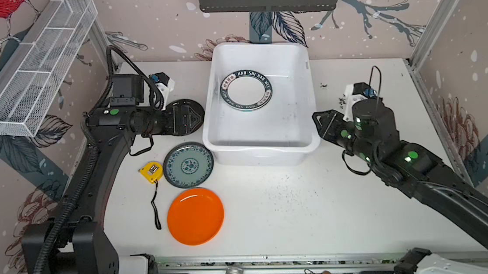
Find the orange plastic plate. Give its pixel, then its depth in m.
(195, 217), 0.848 m
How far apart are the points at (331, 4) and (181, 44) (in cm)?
58.3
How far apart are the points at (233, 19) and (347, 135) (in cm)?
65.1
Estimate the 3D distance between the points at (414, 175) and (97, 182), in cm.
49.6
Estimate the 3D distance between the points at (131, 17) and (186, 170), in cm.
57.1
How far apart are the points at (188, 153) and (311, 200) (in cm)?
39.2
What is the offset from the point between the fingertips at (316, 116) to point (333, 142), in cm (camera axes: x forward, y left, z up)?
-9.1, -1.6, -4.7
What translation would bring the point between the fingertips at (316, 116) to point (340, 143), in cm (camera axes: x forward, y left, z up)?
-9.3, -3.1, -5.0
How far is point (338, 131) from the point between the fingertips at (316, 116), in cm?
11.1
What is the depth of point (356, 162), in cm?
95.8
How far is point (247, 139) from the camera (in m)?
1.018
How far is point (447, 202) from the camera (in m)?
0.489
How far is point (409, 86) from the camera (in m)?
1.174
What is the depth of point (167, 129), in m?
0.727
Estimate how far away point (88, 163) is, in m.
0.491
